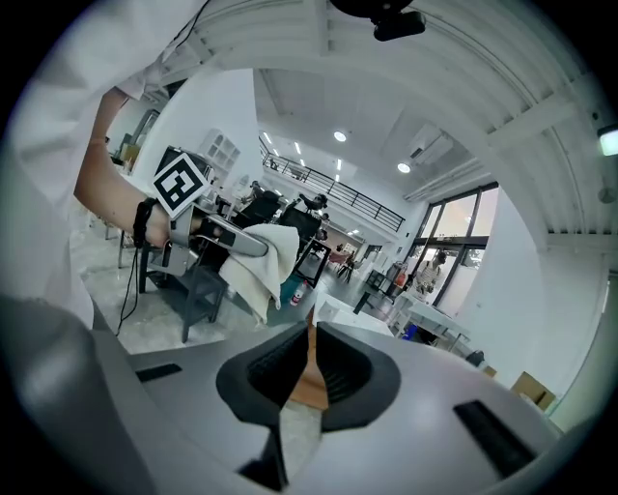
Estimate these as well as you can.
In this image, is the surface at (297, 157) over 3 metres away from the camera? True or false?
true
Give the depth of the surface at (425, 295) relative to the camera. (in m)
The surface at (425, 295) sits about 2.26 metres away.
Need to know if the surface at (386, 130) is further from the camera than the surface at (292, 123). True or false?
false
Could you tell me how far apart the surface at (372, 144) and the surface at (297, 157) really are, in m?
4.00 metres or so.
